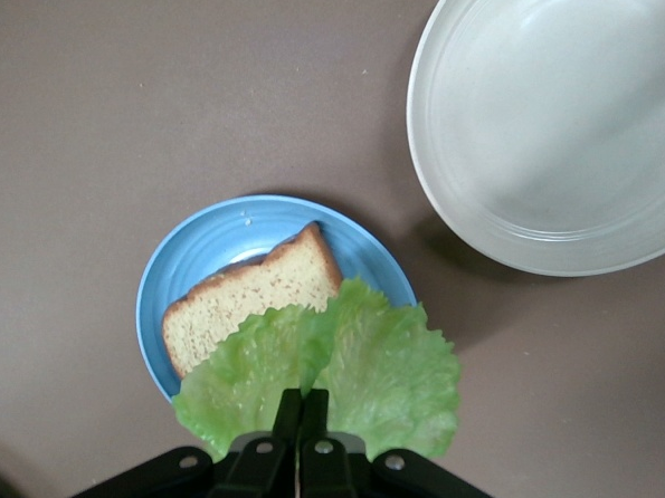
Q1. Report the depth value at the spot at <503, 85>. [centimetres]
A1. ~25.6 centimetres

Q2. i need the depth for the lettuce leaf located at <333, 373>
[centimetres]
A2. ~15.5 centimetres

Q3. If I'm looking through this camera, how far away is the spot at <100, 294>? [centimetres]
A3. ~33.4 centimetres

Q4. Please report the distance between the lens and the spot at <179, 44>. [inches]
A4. ~10.9 inches

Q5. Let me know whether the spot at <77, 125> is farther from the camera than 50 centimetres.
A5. nope

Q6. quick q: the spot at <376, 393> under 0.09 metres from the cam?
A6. nope

